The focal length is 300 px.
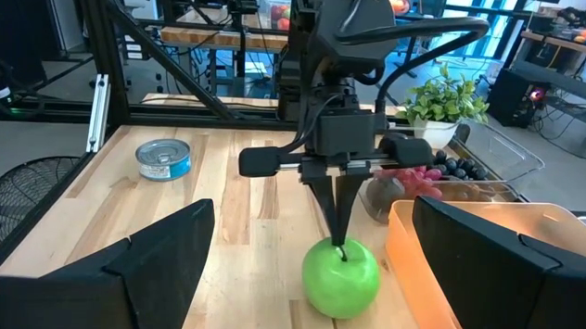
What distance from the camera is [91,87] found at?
2.91 metres

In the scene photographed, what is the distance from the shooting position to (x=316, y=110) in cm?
26.5

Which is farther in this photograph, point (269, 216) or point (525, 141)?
point (525, 141)

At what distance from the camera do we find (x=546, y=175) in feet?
7.59

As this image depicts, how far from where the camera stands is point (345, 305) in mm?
291

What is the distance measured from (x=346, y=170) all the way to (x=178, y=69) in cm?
44.9

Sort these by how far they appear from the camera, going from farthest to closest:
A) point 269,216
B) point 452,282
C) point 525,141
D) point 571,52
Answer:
point 571,52 → point 525,141 → point 269,216 → point 452,282

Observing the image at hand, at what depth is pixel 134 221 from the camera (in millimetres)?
407

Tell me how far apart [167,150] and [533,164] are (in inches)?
22.79

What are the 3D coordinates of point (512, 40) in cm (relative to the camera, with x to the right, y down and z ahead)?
(271.2, -153.6, 368.1)

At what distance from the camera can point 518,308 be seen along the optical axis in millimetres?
65

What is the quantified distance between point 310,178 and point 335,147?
4.9cm

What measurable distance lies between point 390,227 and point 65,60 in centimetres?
419.1

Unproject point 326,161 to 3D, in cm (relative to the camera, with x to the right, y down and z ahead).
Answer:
(3.1, -0.3, 27.9)

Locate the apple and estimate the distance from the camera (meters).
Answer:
(340, 277), 0.285 meters

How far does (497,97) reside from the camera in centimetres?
325.3

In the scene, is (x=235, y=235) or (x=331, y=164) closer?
(x=331, y=164)

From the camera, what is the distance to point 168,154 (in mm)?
496
